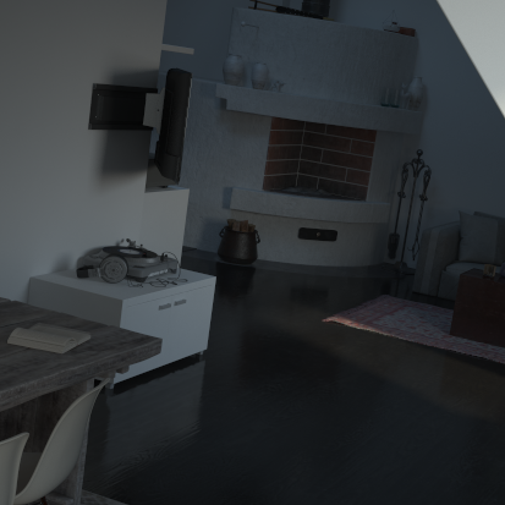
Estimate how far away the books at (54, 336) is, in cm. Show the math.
Opposite edges: (13, 330), (83, 343)
Physical size ≈ 25.1 cm
Apparent size = √((83 - 13)² + (343 - 330)²) = 71 px
Focal length ≈ 1080 px
Distance = focal length · physical size / apparent size = 1080 · 25.1 / 71 = 381.8 cm
